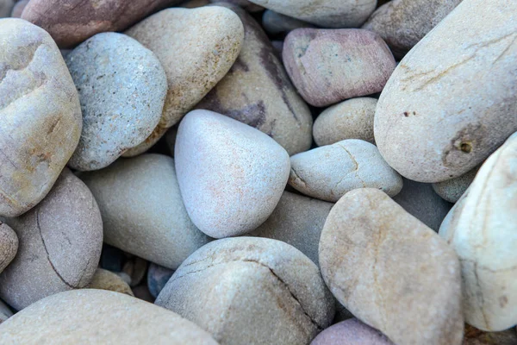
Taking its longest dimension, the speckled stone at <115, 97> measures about three inches.
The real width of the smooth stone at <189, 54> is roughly two inches.
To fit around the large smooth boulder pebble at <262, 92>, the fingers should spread two inches.
